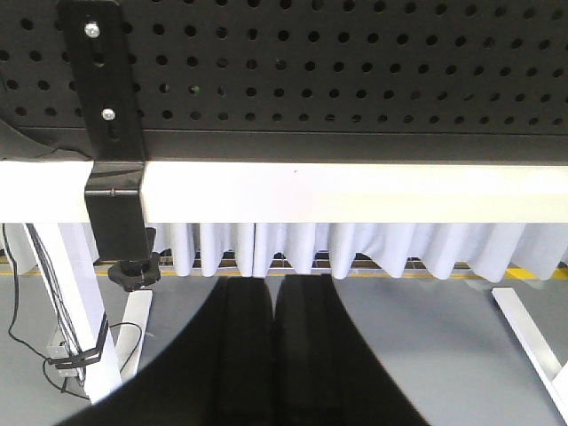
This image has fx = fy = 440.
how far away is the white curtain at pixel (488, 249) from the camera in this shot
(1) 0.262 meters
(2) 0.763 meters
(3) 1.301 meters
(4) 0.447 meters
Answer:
3
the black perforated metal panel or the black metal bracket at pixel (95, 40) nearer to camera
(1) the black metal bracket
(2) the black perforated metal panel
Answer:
1
